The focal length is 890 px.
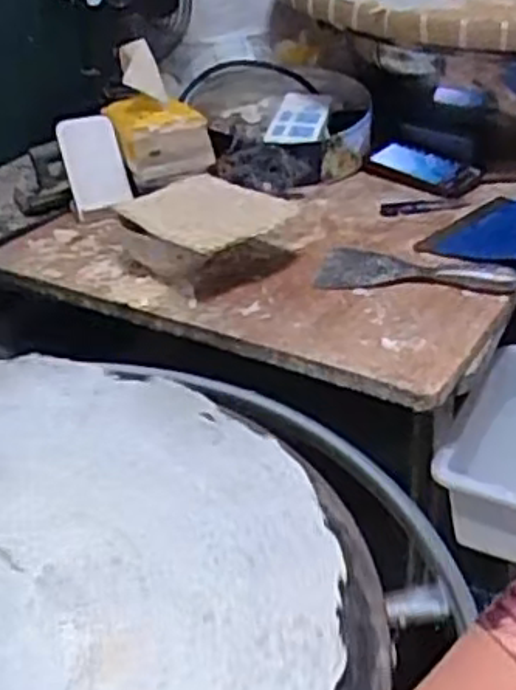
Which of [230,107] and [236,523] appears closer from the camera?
[236,523]

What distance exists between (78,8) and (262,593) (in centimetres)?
104.4

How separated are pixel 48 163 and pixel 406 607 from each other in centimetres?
87.7

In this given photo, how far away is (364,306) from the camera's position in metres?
0.928

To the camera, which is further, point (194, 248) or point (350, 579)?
point (194, 248)

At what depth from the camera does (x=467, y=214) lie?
1104mm

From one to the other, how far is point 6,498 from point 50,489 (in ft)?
0.102

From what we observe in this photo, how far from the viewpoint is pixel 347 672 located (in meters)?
0.528

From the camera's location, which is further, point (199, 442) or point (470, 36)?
point (470, 36)

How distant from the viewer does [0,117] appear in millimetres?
1334

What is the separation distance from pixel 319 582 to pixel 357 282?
1.515 feet

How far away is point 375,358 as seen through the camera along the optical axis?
84.4cm

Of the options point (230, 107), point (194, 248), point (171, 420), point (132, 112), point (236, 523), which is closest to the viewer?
point (236, 523)

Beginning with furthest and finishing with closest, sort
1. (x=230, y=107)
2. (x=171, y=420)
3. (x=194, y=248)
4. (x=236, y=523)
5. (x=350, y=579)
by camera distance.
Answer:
(x=230, y=107), (x=194, y=248), (x=171, y=420), (x=236, y=523), (x=350, y=579)

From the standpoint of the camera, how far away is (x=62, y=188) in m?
1.216

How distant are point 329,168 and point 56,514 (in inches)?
26.88

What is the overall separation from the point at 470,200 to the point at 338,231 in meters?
0.189

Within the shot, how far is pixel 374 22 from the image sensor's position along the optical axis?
3.551 ft

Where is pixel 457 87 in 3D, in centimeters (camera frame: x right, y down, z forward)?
(28.4, -36.6, 123.1)

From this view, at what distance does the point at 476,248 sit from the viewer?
1.018m

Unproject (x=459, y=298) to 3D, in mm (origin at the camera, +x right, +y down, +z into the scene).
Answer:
(216, -50, 935)

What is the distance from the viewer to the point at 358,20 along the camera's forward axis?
1078mm

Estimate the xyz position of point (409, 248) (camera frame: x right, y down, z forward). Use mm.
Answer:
(182, -115, 1050)
